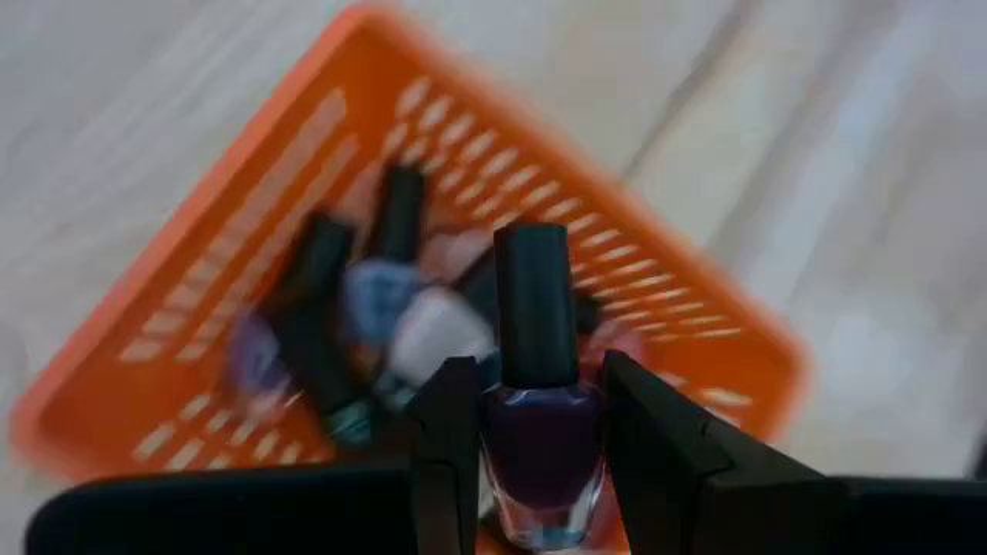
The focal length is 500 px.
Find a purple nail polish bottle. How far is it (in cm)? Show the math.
Position in the image: (381, 276)
Endpoints: (360, 341), (423, 179)
Span in the image = sqrt((423 - 360)^2 + (341 - 179)^2) = 174 px
Actual span: about 5.1 cm
Depth = focal length * actual span / span in the image = 500 * 5.1 / 174 = 14.7 cm
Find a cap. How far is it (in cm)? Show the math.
Position in the image: (535, 326)
Endpoints: (530, 224), (540, 388)
Span in the image = sqrt((540 - 530)^2 + (388 - 224)^2) = 164 px
Actual span: about 3.0 cm
Depth = focal length * actual span / span in the image = 500 * 3.0 / 164 = 9.1 cm
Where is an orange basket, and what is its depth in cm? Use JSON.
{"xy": [121, 413], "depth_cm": 10.6}
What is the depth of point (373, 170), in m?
0.159
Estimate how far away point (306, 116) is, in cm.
11.5
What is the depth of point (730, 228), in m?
0.209
